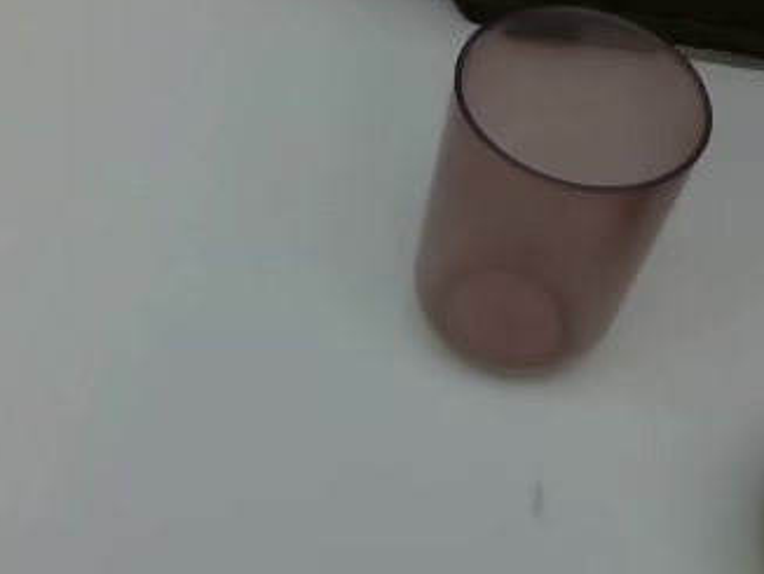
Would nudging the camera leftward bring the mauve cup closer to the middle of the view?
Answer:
No
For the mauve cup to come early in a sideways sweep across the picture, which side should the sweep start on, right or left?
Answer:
Right
